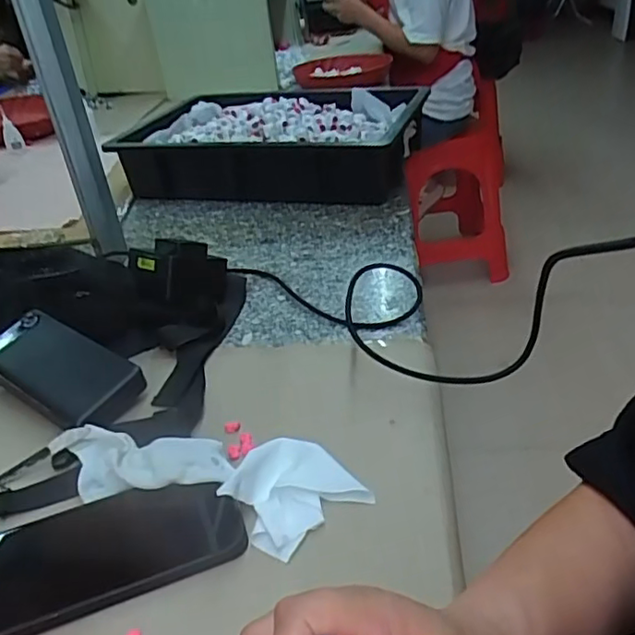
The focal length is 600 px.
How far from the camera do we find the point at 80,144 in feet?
2.221

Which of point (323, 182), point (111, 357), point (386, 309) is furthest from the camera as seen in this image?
point (323, 182)

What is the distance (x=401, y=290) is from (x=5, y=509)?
1.321 ft

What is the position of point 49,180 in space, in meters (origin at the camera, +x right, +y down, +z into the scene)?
(-0.486, -0.248, 1.094)

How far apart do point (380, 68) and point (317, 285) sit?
1.018 meters

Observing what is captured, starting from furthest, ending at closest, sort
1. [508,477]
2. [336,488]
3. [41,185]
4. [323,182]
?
[508,477] → [41,185] → [323,182] → [336,488]

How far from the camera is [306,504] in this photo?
0.390 meters

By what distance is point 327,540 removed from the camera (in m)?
0.377

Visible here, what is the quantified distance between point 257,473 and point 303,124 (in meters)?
0.697

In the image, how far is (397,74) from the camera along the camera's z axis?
1.536m

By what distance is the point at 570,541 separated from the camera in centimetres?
33.0

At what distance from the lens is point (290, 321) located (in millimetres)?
600

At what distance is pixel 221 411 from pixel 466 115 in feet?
5.548

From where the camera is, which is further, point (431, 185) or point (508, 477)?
point (431, 185)

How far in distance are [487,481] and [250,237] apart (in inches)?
33.28

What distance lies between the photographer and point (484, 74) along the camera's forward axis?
253.8 centimetres

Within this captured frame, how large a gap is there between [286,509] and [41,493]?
0.609ft

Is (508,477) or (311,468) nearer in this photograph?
(311,468)

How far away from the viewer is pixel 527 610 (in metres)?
0.283

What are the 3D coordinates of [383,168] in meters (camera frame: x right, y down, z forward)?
(0.089, -0.202, 0.817)

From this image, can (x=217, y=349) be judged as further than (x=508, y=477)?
No

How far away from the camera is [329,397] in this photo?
0.490m

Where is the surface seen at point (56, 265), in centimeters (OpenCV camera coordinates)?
(-27.1, -5.4, 62.8)
